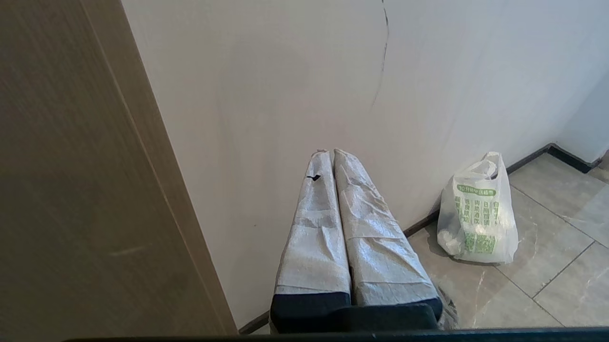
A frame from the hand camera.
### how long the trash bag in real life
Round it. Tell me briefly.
The estimated length of the trash bag is 32 cm.

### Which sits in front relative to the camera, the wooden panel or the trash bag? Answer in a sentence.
Out of the wooden panel and the trash bag, closest to the camera is the wooden panel.

